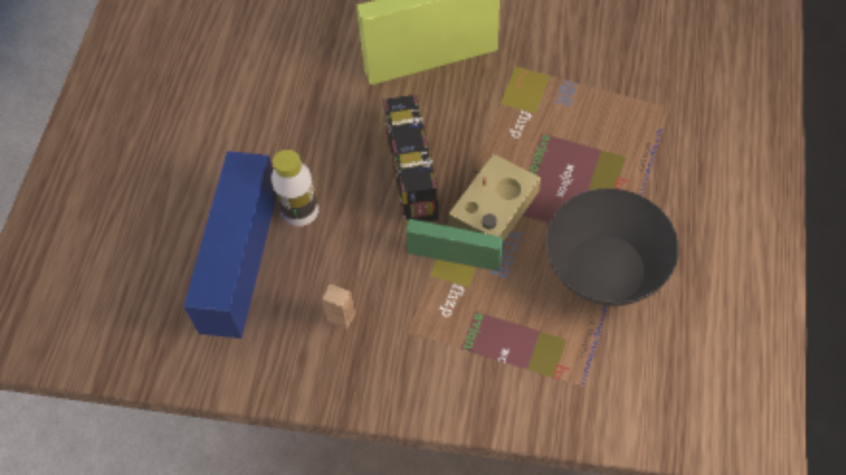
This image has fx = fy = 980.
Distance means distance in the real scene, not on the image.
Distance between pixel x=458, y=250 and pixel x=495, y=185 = 0.101 m
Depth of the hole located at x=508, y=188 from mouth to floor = 0.014 m
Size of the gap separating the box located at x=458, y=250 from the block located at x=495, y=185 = 0.008 m
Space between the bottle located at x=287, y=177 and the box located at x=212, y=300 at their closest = 0.010 m
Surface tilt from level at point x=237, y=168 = 0 deg
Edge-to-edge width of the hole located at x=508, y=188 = 0.031 m
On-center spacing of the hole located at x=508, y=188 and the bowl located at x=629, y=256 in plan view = 0.149 m
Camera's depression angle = 59 deg
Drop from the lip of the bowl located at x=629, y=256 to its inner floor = 0.057 m
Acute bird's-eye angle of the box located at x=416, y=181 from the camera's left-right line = 80 deg
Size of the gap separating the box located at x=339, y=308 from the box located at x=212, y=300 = 0.092 m
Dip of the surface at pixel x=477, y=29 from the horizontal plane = 90 deg
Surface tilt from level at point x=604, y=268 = 0 deg
